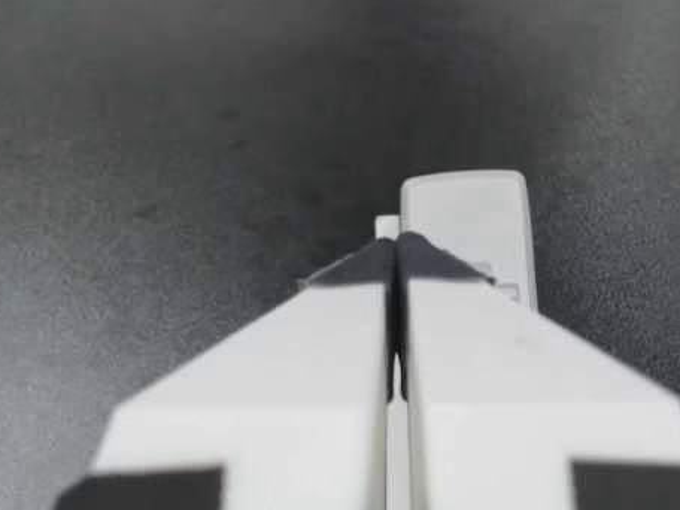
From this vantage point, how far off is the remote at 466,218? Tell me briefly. Somewhere near 0.335 metres.
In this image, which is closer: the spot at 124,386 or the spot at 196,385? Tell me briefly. Closer: the spot at 196,385
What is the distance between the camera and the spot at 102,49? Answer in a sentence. It's 0.427 metres away.
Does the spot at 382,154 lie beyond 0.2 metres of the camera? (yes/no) yes
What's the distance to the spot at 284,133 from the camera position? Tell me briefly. Roughly 0.393 metres.
